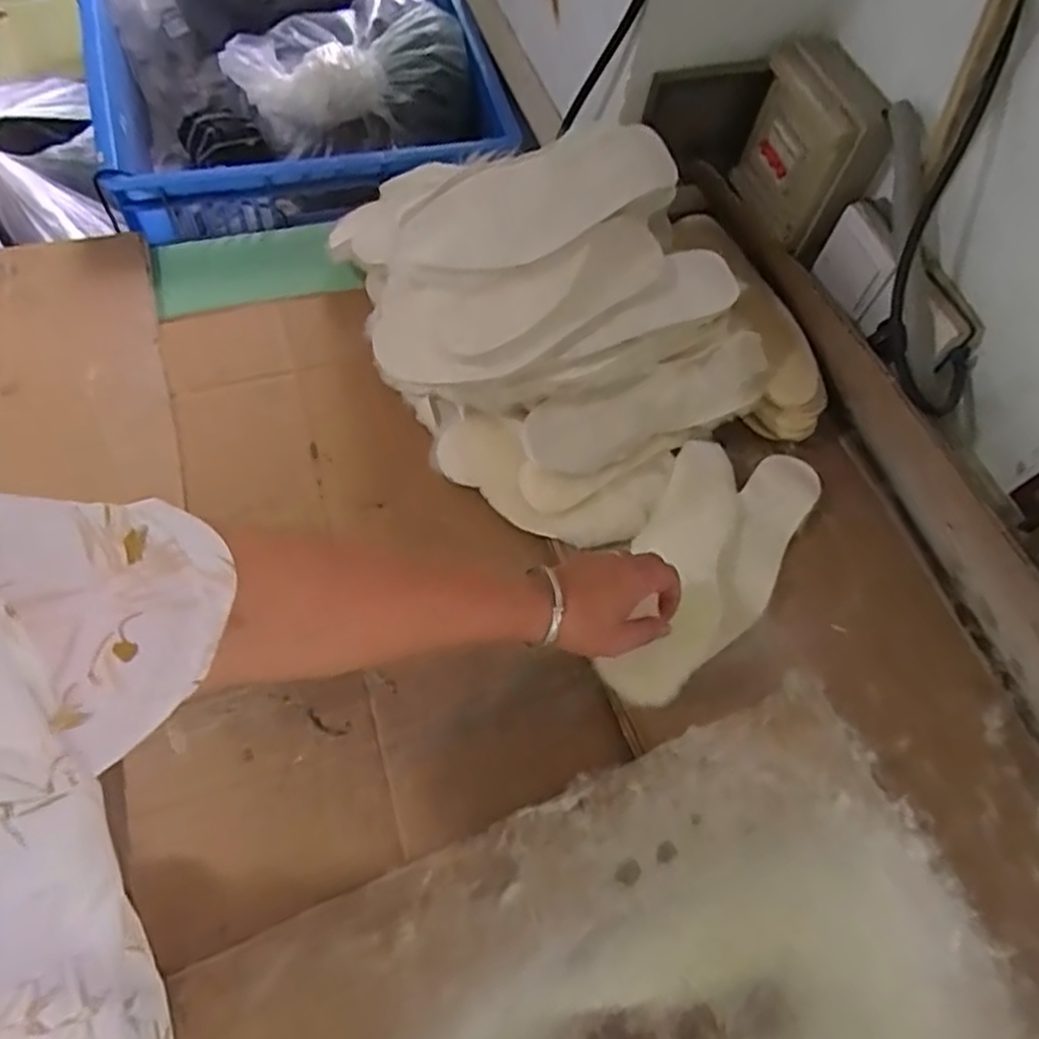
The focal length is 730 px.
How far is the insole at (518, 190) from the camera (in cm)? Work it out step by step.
Edges: (393, 253), (671, 158)
True size ≈ 23.7 cm
Apparent size = √((671 - 393)² + (253 - 158)²) = 294 px
Depth = focal length × true size / apparent size = 730 × 23.7 / 294 = 58.8 cm
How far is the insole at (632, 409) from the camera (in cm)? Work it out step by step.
Edges: (526, 454), (768, 364)
True size ≈ 24.0 cm
Apparent size = √((768 - 526)² + (454 - 364)²) = 258 px
Depth = focal length × true size / apparent size = 730 × 24.0 / 258 = 67.9 cm
